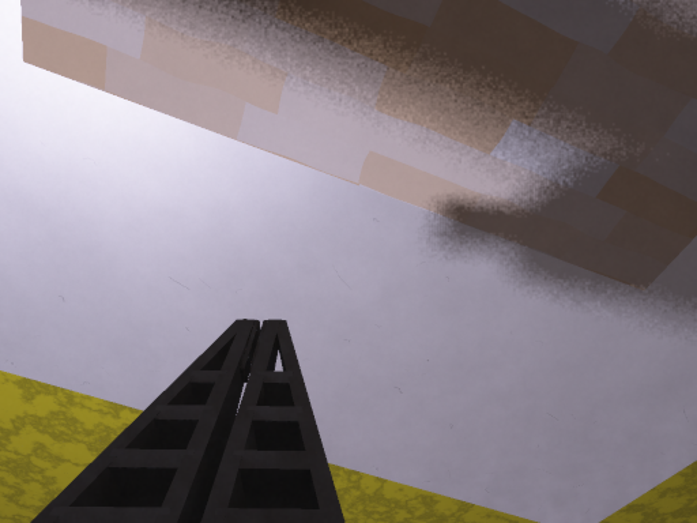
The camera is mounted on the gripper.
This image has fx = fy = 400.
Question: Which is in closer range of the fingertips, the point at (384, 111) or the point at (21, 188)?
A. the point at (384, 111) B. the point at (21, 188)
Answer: A.

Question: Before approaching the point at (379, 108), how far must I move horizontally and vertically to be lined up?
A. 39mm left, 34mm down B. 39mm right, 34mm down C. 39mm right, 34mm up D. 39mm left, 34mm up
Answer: C.

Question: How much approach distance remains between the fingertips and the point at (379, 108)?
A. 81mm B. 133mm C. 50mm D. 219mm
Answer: B.

